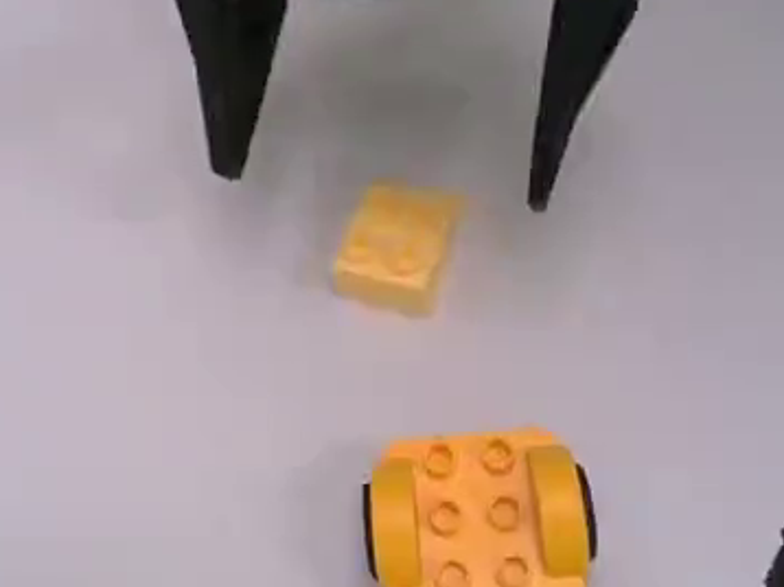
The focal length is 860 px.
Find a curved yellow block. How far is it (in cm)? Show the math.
Pixel: (563, 524)
Edge pixels: (550, 445), (570, 575)
Apparent size = √((570 − 550)² + (575 − 445)²) = 132 px
True size ≈ 3.3 cm
Depth = focal length × true size ÷ apparent size = 860 × 3.3 ÷ 132 = 21.5 cm
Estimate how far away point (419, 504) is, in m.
0.229
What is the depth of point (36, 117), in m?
0.364
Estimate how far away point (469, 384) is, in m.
0.275
